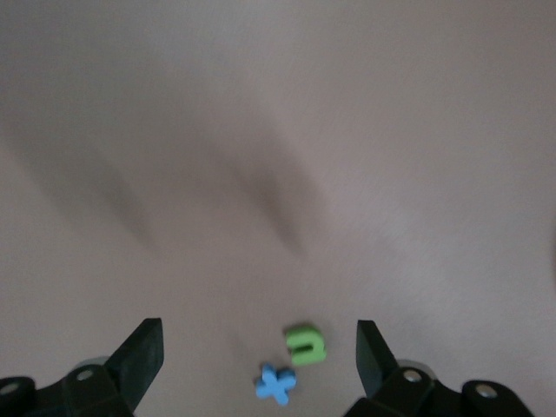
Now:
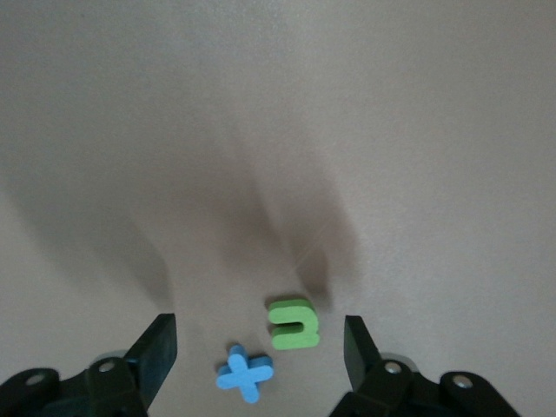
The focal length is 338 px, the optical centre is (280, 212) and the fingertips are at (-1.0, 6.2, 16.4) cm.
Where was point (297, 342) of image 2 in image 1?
[309, 359]
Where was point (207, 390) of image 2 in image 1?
[249, 400]
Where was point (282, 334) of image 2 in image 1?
[298, 354]
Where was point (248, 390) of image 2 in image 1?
[280, 396]
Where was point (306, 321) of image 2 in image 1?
[314, 343]
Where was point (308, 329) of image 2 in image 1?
[316, 349]
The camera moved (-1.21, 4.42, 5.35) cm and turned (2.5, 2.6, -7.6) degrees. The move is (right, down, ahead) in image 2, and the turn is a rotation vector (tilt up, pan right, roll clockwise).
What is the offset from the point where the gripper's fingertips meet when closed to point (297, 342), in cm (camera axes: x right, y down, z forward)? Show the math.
Same point in image 1: (309, 359)
Lens distortion: small
Without the rotation = (309, 359) rotated by (-2.5, -2.6, 7.6) degrees = (273, 378)
Disparity in y = 378 - 342 = 36 px
Pixels from centre = 378 - 212 = 166 px
Depth = (focal length * move down - pixels from centre * move ahead) / disparity = (338 * 4.42 - 166 * 5.35) / 36 = (1493.96 - 888.1) / 36 = 605.86 / 36 = 16.8 cm
Right of the camera = (x - centre x) * depth / focal length = (297 - 280) * 16.8 / 338 = 0.8 cm
Down from the camera = (y - centre y) * depth / focal length = (342 - 212) * 16.8 / 338 = 6.5 cm
Offset = (right, down, depth) - fingertips = (0.8, 6.5, 16.8) - (-1.0, 6.2, 16.4) = (1.8, 0.3, 0.4) cm
Between the fingers? yes
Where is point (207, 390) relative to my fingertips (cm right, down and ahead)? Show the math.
Same point in image 1: (249, 400)
Lens distortion: small
Without the rotation = (249, 400) rotated by (-2.5, -2.6, 7.6) degrees = (206, 414)
Disparity in y = 414 - 390 = 24 px
Pixels from centre = 414 - 212 = 202 px
Depth = (focal length * move down - pixels from centre * move ahead) / disparity = (338 * 4.42 - 202 * 5.35) / 24 = (1493.96 - 1080.7) / 24 = 413.26 / 24 = 17.2 cm
Right of the camera = (x - centre x) * depth / focal length = (207 - 280) * 17.2 / 338 = -3.7 cm
Down from the camera = (y - centre y) * depth / focal length = (390 - 212) * 17.2 / 338 = 9.1 cm
Offset = (right, down, depth) - fingertips = (-3.7, 9.1, 17.2) - (-1.0, 6.2, 16.4) = (-2.7, 2.9, 0.8) cm
Between the fingers? no
